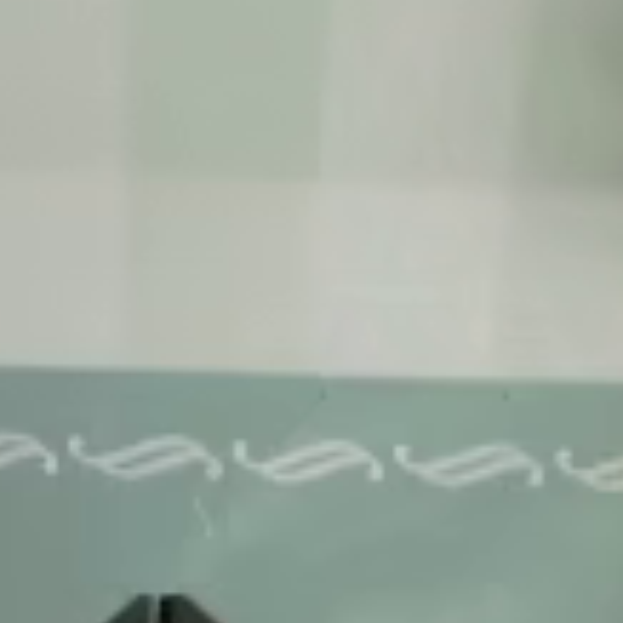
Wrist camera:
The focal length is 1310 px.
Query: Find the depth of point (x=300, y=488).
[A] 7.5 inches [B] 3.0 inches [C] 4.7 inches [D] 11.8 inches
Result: [D]
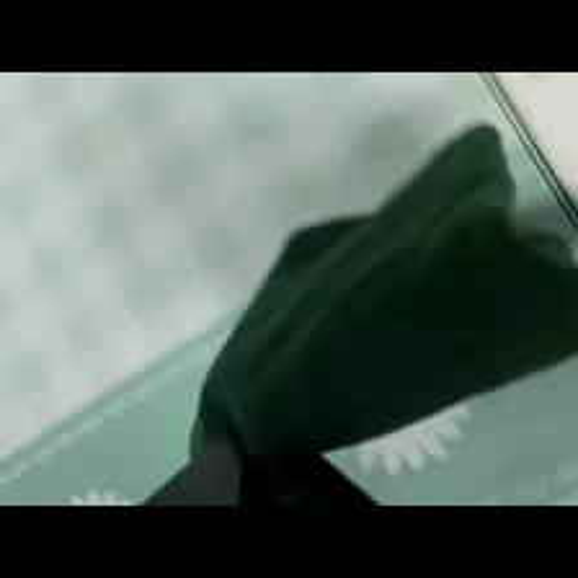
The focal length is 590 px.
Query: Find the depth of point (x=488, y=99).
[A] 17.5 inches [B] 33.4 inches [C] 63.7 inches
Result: [A]
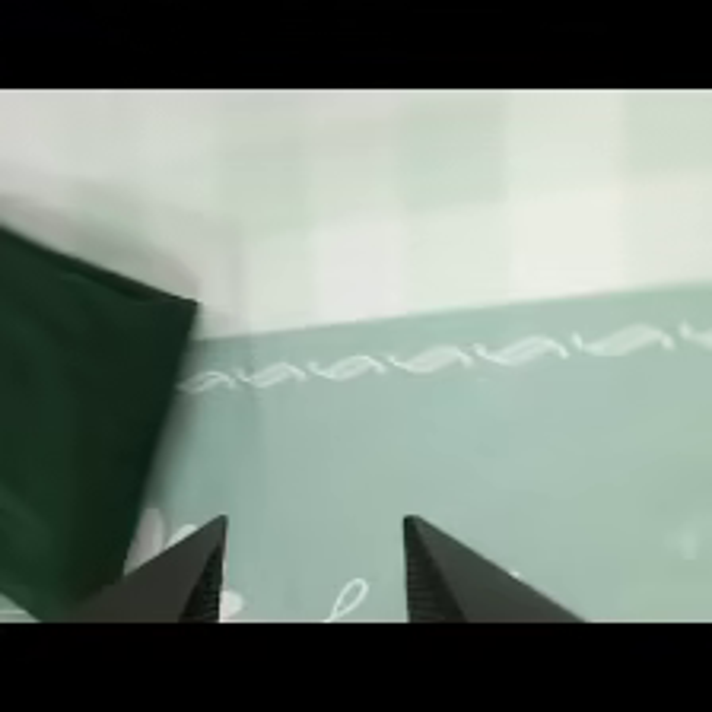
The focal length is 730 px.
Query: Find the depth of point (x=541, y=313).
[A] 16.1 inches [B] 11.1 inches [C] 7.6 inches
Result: [B]
